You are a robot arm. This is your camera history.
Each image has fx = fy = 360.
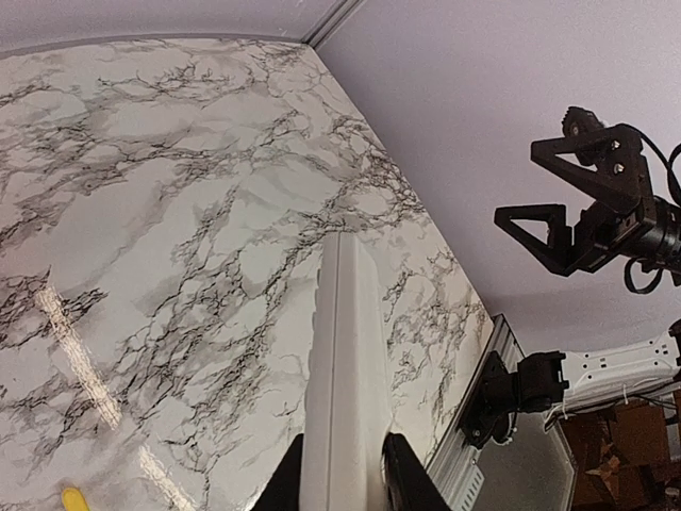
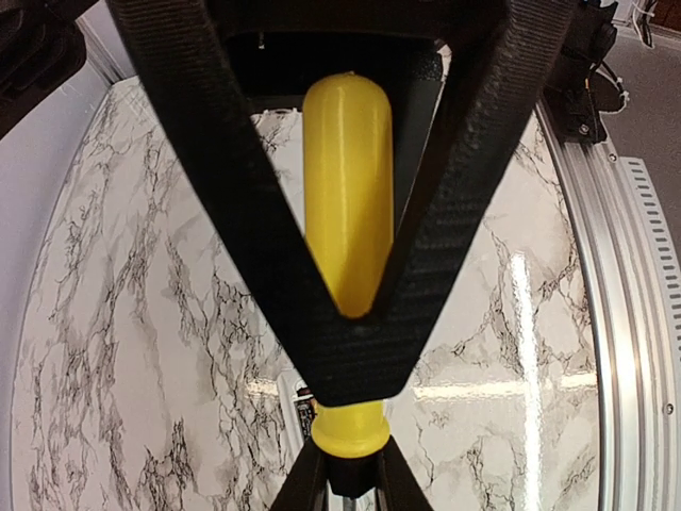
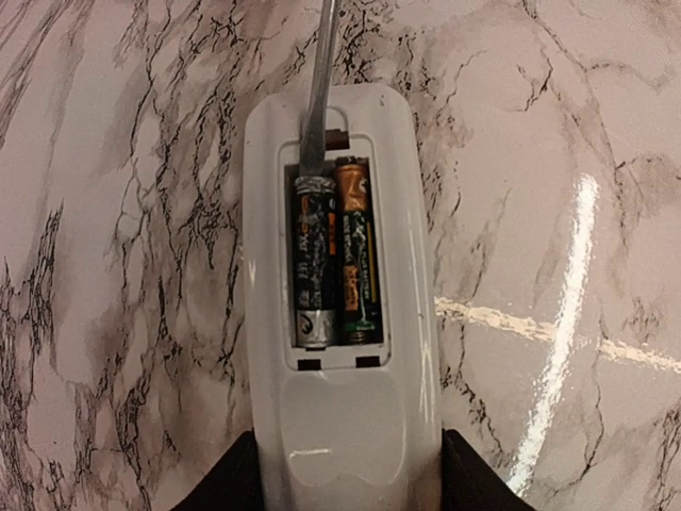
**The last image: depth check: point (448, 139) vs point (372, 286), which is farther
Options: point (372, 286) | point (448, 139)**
point (448, 139)

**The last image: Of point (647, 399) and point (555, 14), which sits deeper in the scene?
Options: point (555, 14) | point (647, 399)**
point (555, 14)

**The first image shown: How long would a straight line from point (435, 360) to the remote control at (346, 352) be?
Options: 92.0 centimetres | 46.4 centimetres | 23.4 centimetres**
46.4 centimetres

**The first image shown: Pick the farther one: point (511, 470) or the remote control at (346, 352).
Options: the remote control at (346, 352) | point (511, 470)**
point (511, 470)

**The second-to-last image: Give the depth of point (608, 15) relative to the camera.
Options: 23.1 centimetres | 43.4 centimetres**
23.1 centimetres

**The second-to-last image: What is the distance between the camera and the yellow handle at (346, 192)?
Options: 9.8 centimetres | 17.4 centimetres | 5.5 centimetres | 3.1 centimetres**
5.5 centimetres

